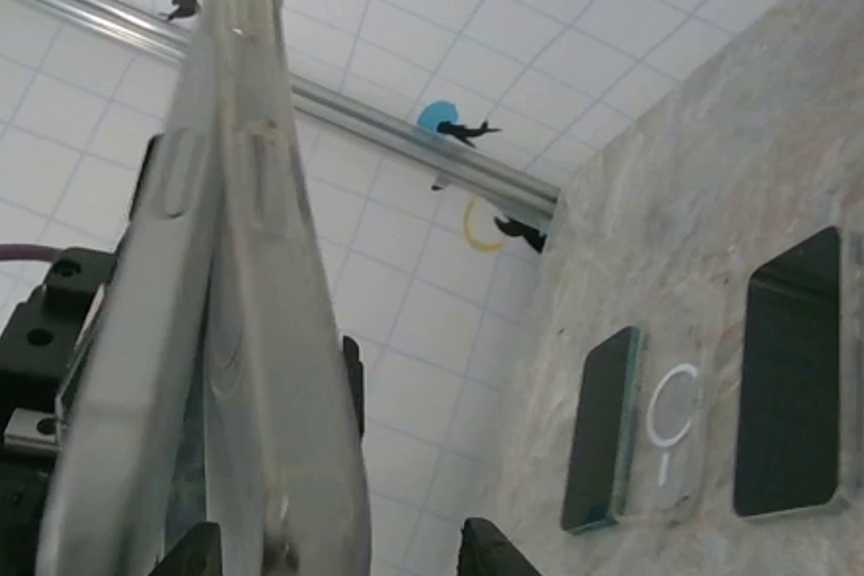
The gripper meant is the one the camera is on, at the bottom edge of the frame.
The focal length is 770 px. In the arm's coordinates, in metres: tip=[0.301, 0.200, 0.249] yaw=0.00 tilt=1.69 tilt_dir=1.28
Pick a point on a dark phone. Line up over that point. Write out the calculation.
Dark phone: pixel (790, 373)
Going straight down, the gripper lands: right of the image
Offset right in the image ≈ 0.041 m, ignoring height (the point only appears left of the landing spot because of the viewpoint)
Offset up in the image ≈ 0.278 m
Image right, in the arm's axes = (cos(yaw), sin(yaw)) = (cos(0.00), sin(0.00)) = (1.000, 0.000)
Image up, in the arm's axes = (-sin(yaw), cos(yaw)) = (0.000, 1.000)
Move = offset right × image right + offset up × image up = 0.041 × (1.000, 0.000) + 0.278 × (0.000, 1.000) = (0.041, 0.278) m
New position = tip + move = (0.301, 0.200) + (0.041, 0.278) = (0.342, 0.478) m
Length of the move = √(0.041² + 0.278²) = 0.281 m
Lined up to begin with (within 0.02 m)? 0.281 ≥ 0.02, so no
